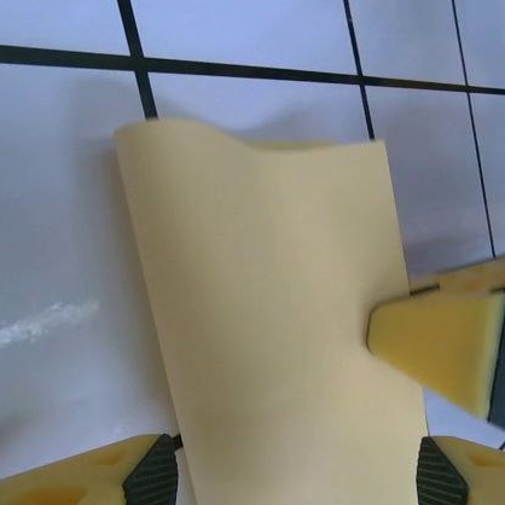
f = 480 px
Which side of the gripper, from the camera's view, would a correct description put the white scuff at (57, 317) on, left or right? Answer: Left.
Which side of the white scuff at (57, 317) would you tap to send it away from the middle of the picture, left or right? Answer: Right.
